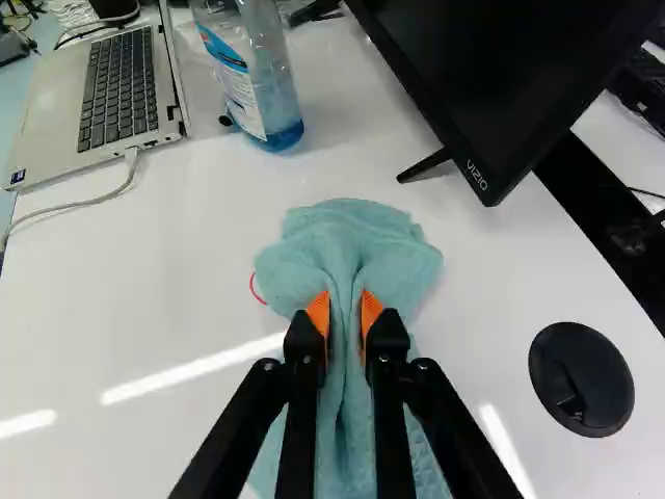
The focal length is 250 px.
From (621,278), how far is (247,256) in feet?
1.243

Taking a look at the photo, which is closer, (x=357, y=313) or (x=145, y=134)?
(x=357, y=313)

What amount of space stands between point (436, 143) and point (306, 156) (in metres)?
0.165

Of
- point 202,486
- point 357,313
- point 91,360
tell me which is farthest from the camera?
point 91,360

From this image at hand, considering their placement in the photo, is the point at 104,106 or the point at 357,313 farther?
the point at 104,106

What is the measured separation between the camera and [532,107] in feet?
0.519

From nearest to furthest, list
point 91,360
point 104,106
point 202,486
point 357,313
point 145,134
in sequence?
point 202,486, point 357,313, point 91,360, point 145,134, point 104,106

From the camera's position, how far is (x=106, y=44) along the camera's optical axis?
39.2 cm

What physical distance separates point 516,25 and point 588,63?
0.177 ft

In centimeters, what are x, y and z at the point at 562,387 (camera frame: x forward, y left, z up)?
(20.1, -18.1, -10.5)

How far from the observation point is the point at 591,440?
18.6cm

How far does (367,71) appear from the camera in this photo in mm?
373

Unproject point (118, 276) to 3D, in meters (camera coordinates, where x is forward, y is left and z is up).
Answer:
(0.245, 0.223, -0.017)

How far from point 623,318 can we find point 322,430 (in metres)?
0.287

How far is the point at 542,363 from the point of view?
208 millimetres

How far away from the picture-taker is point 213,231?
26.4 cm

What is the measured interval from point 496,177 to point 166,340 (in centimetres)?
31.6

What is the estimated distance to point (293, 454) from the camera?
87 millimetres

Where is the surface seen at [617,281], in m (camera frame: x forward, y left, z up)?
(0.237, -0.270, -0.021)

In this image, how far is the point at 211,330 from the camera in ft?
0.733

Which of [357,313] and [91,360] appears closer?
[357,313]

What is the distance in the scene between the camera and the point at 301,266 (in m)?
0.199

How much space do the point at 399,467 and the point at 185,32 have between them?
64.0 cm
